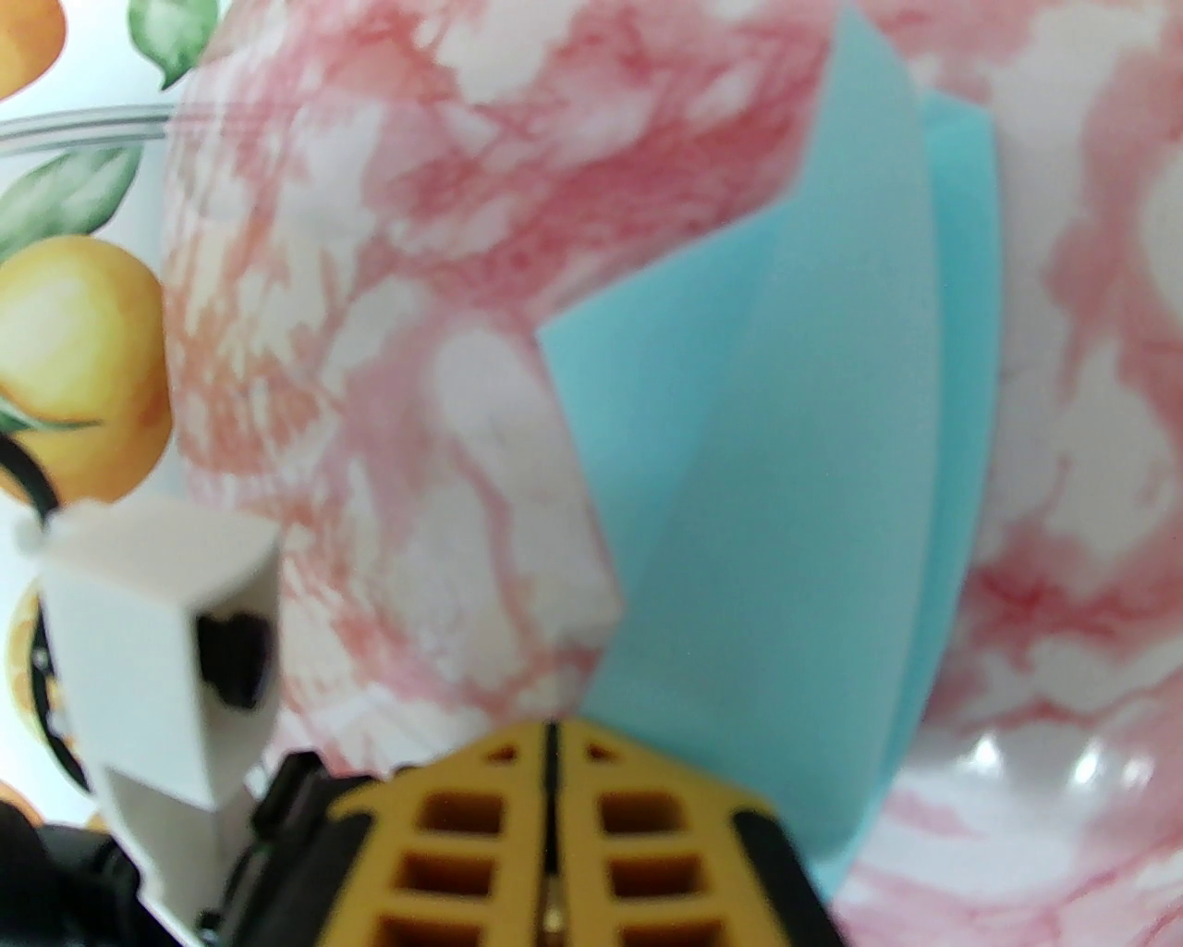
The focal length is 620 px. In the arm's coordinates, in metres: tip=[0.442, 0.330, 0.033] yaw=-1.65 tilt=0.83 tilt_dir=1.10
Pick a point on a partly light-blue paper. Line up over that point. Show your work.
Partly light-blue paper: at (807, 415)
Spot straight below the gripper: (685, 686)
Gap right in the image ≈ 0.025 m
Gap up in the image ≈ 0.055 m
Image right, in the arm's axes = (cos(yaw), sin(yaw)) = (cos(-1.65), sin(-1.65)) = (-0.079, -0.997)
Image up, in the arm's axes = (-sin(yaw), cos(yaw)) = (0.997, -0.079)
Move = gap right * image right + gap up * image up = 0.025 * (-0.079, -0.997) + 0.055 * (0.997, -0.079) = (0.053, -0.029) m
Goal = tip + move = (0.442, 0.330) + (0.053, -0.029) = (0.495, 0.301) m
Length of the move = sqrt(0.053^2 + (-0.029)^2) = 0.060 m
Already lined up (within 0.02 m)? 0.060 >= 0.02, so no
